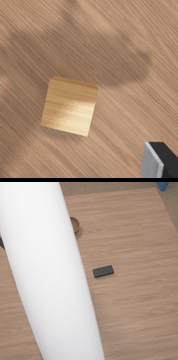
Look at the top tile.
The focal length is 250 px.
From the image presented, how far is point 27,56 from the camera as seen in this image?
1.078 ft

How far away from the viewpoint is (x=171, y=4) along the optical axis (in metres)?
0.33

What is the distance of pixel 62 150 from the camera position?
0.34 m

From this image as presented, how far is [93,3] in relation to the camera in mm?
323

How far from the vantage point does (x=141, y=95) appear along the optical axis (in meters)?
0.34
